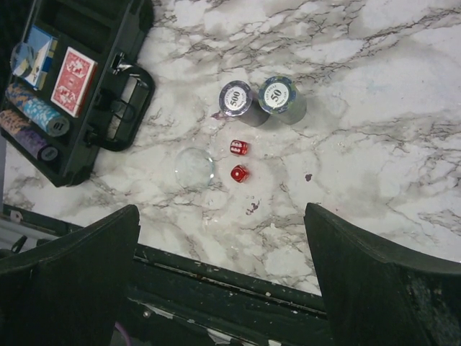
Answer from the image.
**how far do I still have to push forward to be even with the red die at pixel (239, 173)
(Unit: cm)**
15.4 centimeters

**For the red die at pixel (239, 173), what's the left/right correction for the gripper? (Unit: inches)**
right: 0.6 inches

